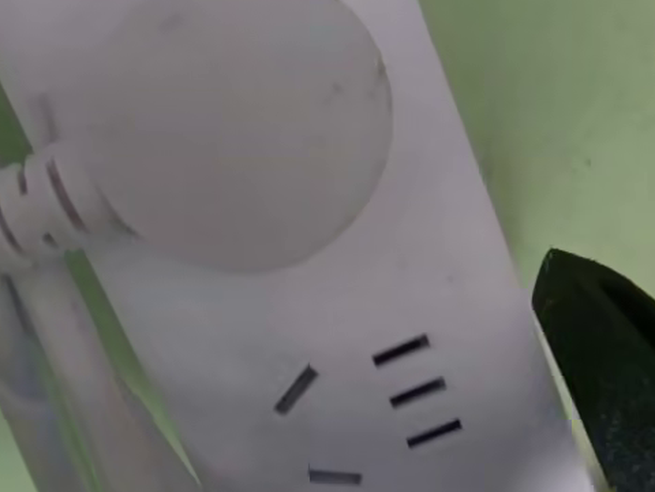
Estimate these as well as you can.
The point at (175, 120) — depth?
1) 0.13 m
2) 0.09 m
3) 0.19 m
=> 2
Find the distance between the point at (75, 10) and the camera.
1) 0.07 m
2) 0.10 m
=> 2
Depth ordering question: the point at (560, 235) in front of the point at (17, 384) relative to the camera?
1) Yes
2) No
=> 2
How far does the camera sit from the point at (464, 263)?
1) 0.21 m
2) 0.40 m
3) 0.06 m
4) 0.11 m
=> 4
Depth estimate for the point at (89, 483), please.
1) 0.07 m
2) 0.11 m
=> 2
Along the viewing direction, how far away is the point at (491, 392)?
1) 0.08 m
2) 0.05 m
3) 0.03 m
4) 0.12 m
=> 4
